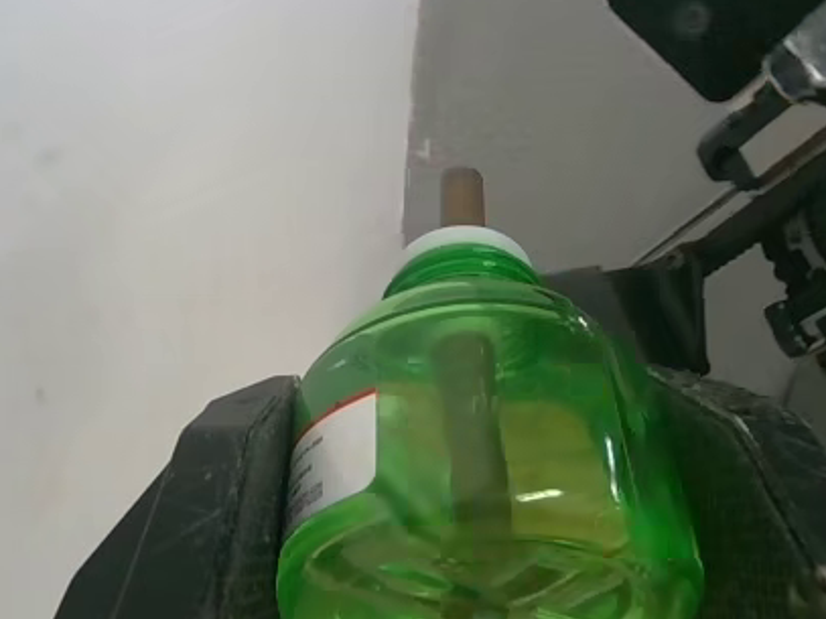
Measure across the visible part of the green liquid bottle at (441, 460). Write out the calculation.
Real span ≈ 3.8 cm
Endpoints: (293, 460), (670, 460)
Span in pixels = 670 - 293 = 377 px
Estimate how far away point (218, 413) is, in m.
0.083
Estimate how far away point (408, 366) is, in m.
0.080
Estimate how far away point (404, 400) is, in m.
0.077
